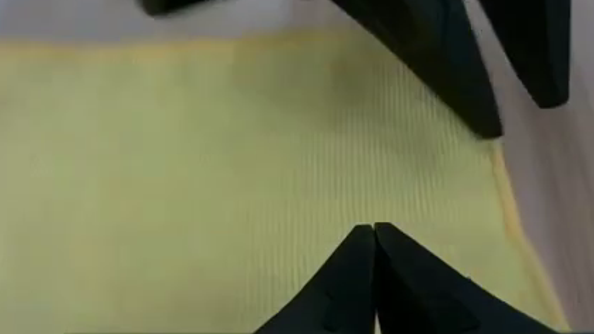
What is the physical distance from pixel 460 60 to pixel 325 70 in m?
0.075

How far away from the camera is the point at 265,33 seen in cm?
21.1

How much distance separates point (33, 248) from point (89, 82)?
7.7 cm

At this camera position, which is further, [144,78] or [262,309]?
[144,78]

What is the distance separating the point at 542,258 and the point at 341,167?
7.4 cm

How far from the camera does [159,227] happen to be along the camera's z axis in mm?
156

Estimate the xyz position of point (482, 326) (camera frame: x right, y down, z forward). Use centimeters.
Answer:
(2.4, 2.1, 5.8)

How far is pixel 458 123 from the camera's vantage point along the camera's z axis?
0.174 metres

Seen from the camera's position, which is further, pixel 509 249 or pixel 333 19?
pixel 333 19

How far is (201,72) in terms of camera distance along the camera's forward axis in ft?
0.658

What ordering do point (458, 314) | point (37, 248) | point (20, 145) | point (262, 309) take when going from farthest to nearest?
point (20, 145), point (37, 248), point (262, 309), point (458, 314)

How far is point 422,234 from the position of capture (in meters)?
0.150

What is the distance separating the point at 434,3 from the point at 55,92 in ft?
0.528

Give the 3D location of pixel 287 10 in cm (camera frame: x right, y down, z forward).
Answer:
(-0.4, -7.5, 21.9)

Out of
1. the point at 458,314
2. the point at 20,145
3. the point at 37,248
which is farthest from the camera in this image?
the point at 20,145

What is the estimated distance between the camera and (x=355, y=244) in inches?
3.57

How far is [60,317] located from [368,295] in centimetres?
11.5

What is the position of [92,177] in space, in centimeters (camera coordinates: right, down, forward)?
(-7.5, 0.4, 17.4)

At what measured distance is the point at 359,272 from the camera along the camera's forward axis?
3.04 inches

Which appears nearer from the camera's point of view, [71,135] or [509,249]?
[509,249]

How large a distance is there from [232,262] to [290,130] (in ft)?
0.189

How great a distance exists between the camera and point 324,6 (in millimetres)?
219

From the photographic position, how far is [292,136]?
17.8cm
